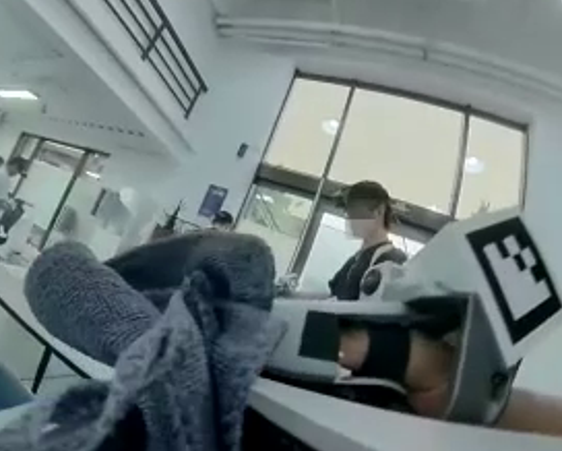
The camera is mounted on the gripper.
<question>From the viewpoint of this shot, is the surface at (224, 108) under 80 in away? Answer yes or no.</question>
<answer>No.</answer>
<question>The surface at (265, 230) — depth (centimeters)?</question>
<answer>424.4 cm.</answer>
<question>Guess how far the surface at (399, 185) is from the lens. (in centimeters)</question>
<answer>417.2 cm.</answer>
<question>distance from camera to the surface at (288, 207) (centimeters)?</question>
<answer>428.0 cm.</answer>
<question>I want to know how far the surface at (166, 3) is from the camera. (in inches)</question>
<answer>130.9 in.</answer>
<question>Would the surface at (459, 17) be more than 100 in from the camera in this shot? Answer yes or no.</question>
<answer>Yes.</answer>
